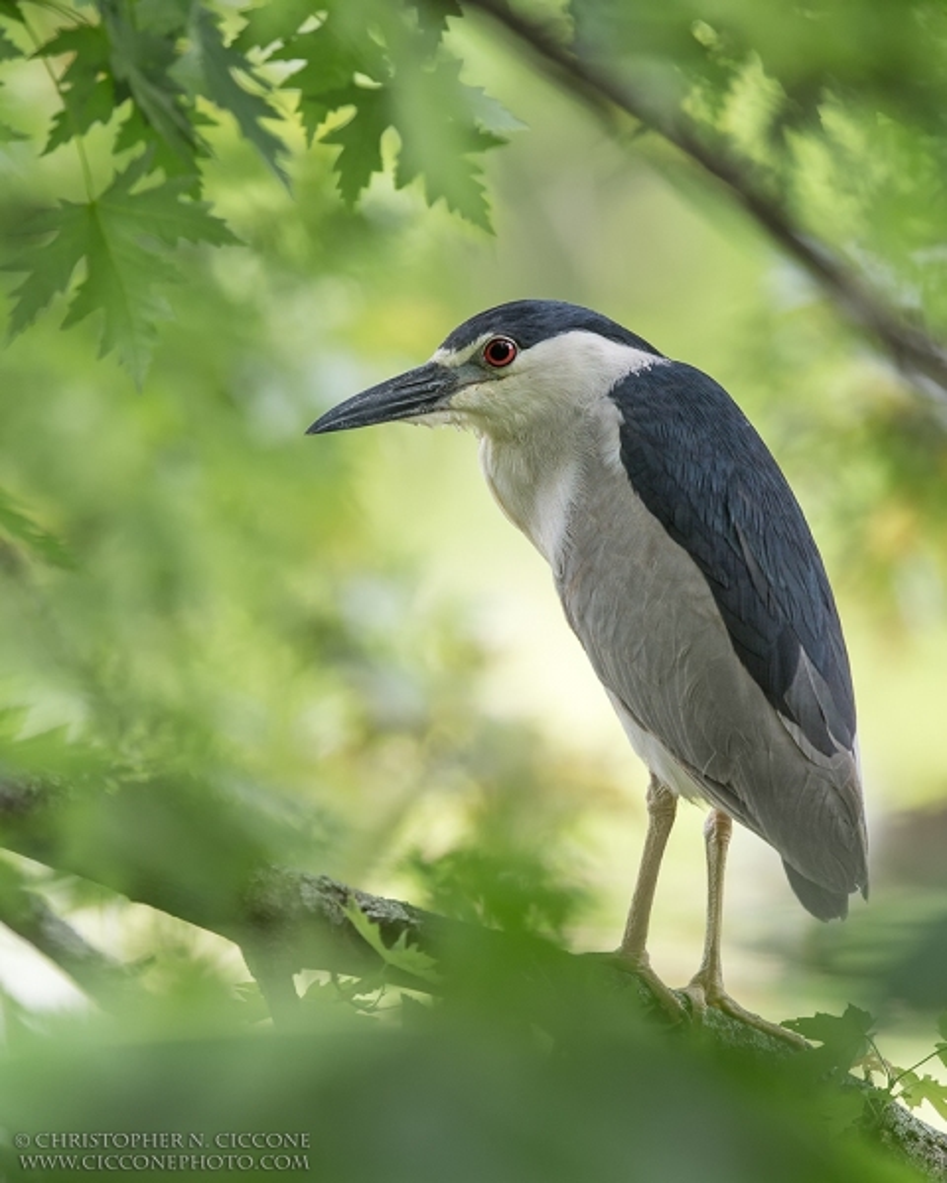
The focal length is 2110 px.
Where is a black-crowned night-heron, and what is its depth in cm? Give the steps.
Pixel: (665, 590)
Endpoints: (511, 306), (843, 915)
Size in pixels = √((843 − 511)² + (915 − 306)²) = 694 px
True size ≈ 37.0 cm
Depth = focal length × true size / size in pixels = 2110 × 37.0 / 694 = 112.5 cm
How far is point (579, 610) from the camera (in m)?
1.17
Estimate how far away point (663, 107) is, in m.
0.99
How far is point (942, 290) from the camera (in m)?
1.05
